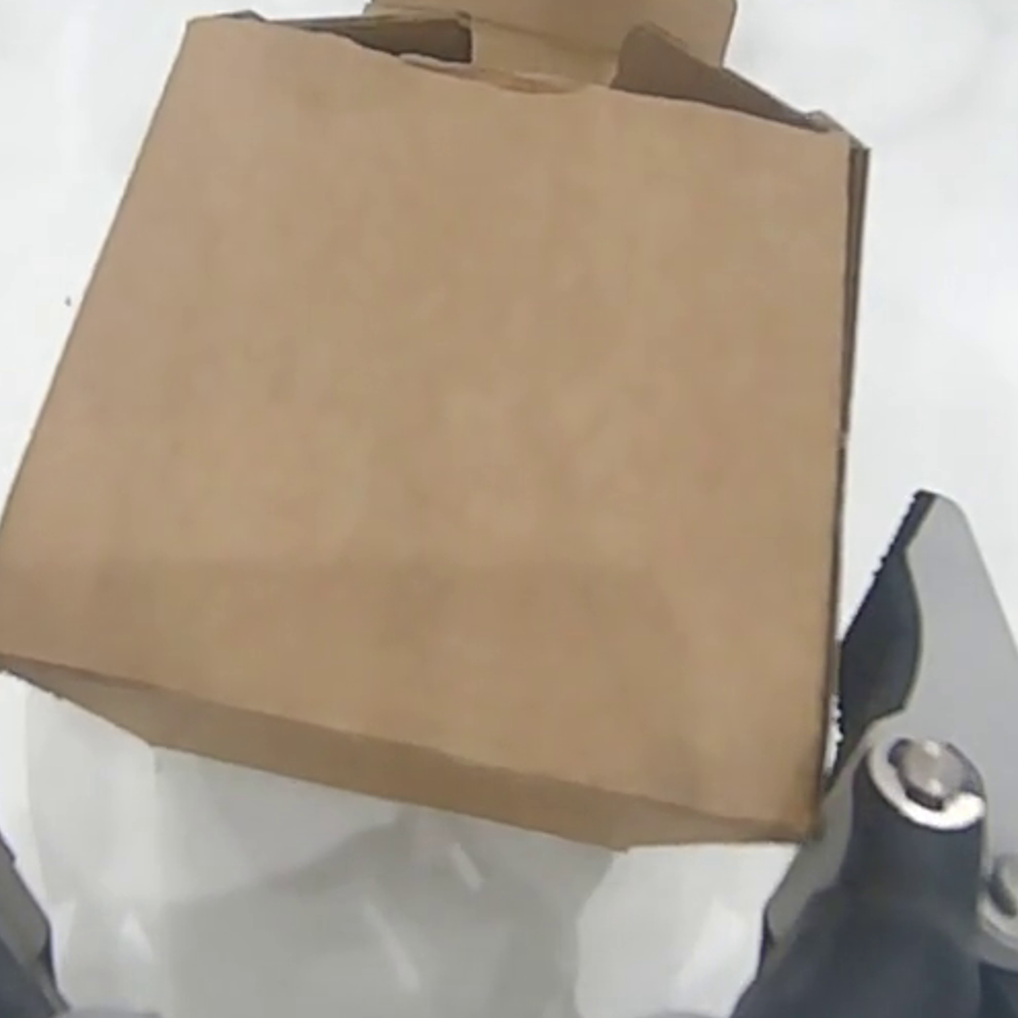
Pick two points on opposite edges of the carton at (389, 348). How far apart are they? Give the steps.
True size ~ 8.4 cm
Edge pixels: (89, 281), (846, 451)
Apparent size = sqrt((846 - 89)**2 + (451 - 281)**2) = 776 px
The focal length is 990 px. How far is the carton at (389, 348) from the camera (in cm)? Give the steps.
Depth = focal length * true size / apparent size = 990 * 8.4 / 776 = 10.7 cm
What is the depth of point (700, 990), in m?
0.152
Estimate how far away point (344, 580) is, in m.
0.096
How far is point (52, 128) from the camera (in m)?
0.214
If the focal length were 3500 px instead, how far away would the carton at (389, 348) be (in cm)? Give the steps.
Depth = focal length * true size / apparent size = 3500 * 8.4 / 776 = 37.9 cm
